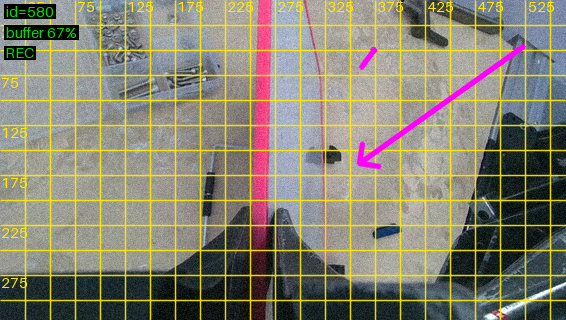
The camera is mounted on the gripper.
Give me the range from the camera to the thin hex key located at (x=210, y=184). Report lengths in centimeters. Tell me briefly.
Around 37.4 cm.
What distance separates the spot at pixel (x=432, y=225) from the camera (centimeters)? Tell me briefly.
45.1 cm or so.
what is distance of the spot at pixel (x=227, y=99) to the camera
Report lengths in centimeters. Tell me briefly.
Somewhere near 41.6 cm.
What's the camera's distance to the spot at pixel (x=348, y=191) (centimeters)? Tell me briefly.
42.8 cm from the camera.
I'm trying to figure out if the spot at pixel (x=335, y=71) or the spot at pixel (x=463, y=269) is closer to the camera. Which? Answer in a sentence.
It's the spot at pixel (x=463, y=269).
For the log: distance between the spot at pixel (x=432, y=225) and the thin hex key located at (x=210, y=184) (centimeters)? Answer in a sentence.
That's roughly 33.0 cm.
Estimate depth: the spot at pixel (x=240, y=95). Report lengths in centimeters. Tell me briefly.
42.3 cm from the camera.
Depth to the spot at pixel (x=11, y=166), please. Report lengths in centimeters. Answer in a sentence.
It's 32.5 cm away.
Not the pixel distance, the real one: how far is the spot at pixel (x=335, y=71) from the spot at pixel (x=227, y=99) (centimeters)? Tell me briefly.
~18.0 cm
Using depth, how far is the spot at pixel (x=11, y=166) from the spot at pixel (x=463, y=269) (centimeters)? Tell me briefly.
Looks like 43.0 cm.
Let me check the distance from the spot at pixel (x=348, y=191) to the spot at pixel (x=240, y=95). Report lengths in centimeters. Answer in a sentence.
My estimate is 20.2 cm.
